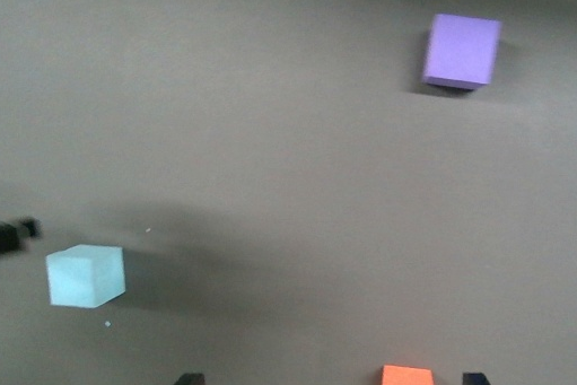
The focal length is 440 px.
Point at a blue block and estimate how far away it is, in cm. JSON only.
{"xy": [86, 274], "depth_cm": 52.0}
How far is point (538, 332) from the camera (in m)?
0.55
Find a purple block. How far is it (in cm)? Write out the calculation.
Location: (463, 51)
Endpoints: (427, 47), (494, 57)
Apparent size = √((494 - 427)² + (57 - 47)²) = 68 px
Physical size ≈ 6.8 cm
Distance from the camera = focal length · physical size / apparent size = 440 · 6.8 / 68 = 44.0 cm
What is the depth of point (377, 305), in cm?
56.1
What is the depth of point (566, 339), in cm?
55.1
